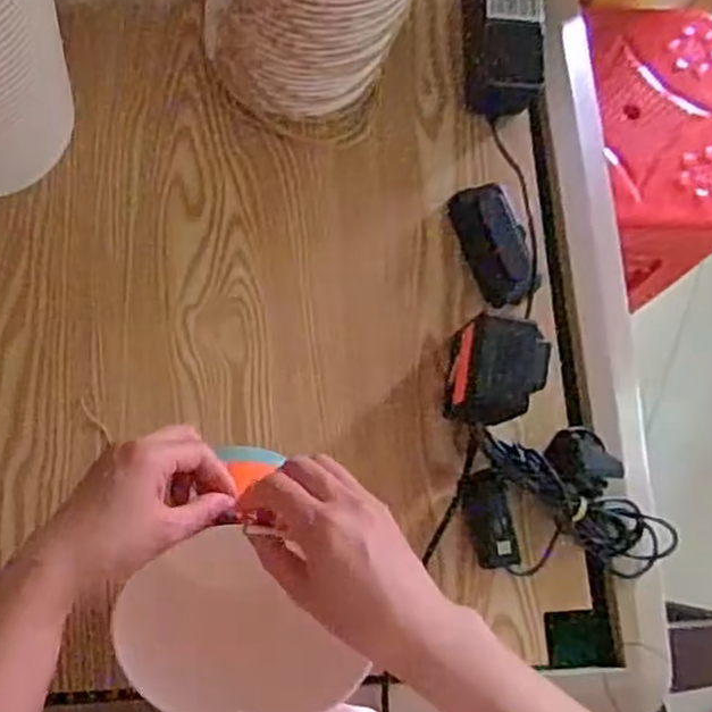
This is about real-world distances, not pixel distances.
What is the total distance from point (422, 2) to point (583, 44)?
0.169 meters

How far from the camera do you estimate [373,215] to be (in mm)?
712

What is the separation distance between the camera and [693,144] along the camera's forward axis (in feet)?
3.411

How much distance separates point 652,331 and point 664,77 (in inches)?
24.76

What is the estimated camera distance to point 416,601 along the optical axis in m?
0.394

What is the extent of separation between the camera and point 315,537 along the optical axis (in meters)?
0.384

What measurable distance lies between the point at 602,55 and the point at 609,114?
7.0cm

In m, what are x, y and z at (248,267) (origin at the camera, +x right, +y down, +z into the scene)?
(-0.100, -0.077, 0.668)

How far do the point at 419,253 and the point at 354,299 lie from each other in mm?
73

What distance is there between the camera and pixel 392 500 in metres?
0.652

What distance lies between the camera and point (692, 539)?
7.052 ft

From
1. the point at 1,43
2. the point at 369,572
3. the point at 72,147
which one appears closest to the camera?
the point at 369,572

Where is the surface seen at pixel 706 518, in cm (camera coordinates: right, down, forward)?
(84.1, 41.9, 210.2)

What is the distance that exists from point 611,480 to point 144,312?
415 millimetres

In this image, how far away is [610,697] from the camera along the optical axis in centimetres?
66.3

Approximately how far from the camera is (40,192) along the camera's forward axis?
0.631 m

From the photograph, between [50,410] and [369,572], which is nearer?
[369,572]

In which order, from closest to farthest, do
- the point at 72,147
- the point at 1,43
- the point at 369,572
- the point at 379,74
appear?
the point at 369,572, the point at 1,43, the point at 72,147, the point at 379,74

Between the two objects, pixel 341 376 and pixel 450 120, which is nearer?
pixel 341 376

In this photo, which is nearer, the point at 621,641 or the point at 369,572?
the point at 369,572

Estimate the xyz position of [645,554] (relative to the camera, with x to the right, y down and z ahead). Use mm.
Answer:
(233, 171, 694)

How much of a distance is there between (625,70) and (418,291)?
501mm

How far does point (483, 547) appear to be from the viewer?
65.1 centimetres
